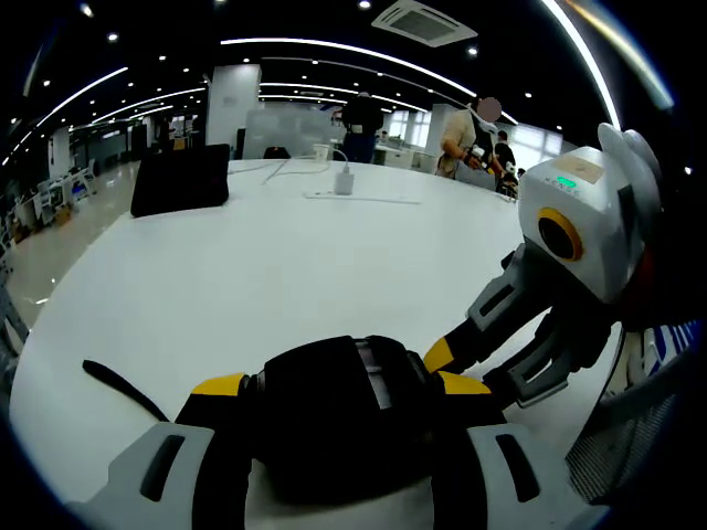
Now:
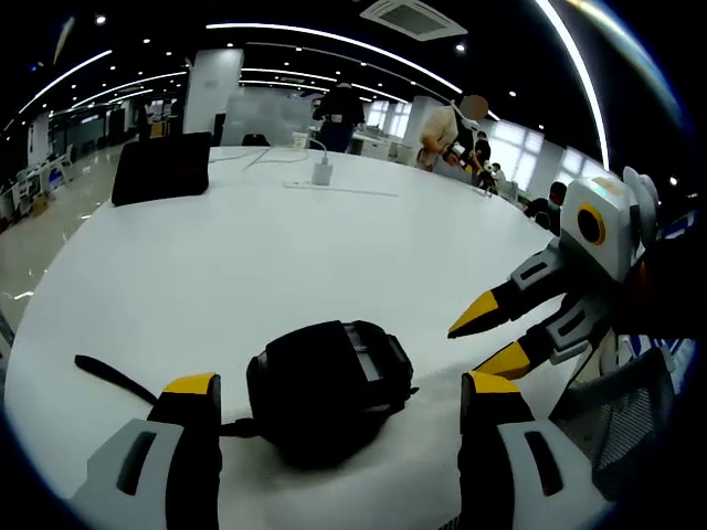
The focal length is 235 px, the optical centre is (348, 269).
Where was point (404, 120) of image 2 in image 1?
[425, 130]
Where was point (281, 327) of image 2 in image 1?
[295, 338]
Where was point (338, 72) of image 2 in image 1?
[356, 83]
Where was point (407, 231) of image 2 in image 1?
[430, 238]
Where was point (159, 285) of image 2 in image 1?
[173, 293]
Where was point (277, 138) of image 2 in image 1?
[299, 150]
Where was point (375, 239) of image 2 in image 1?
[397, 247]
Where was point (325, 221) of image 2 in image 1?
[346, 230]
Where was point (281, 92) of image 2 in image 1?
[300, 105]
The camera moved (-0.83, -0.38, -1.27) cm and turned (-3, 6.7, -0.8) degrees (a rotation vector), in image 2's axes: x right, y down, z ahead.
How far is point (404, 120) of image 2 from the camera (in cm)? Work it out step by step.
In image 1: (425, 130)
Lens distortion: too large to triangulate
Depth by eye ≈ 537.2 cm
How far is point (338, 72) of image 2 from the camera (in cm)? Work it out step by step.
In image 1: (356, 83)
Lens distortion: too large to triangulate
Depth by eye ≈ 443.8 cm
